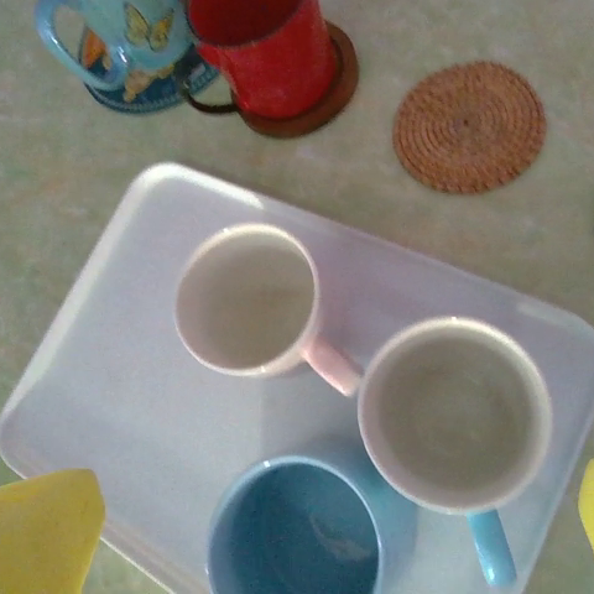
**Question:** In this gripper-camera view, which is farther from the fingertips: the round dark brown coaster at (469, 126) or the blue cup at (309, 522)?
**Answer:** The round dark brown coaster.

**Question:** Which side of the image would the red cup at (269, 46) move toward on its way to the round dark brown coaster at (469, 126), the left or the right?
**Answer:** Right.

**Question:** Say the robot moves its gripper 10 cm forward in the direction it's pointing. Would the fingertips end up past where they'd be level with the red cup at (269, 46)?
**Answer:** No.

**Question:** For reaching the red cup at (269, 46), does the blue cup at (309, 522) go up or down in the picture?
**Answer:** Up.

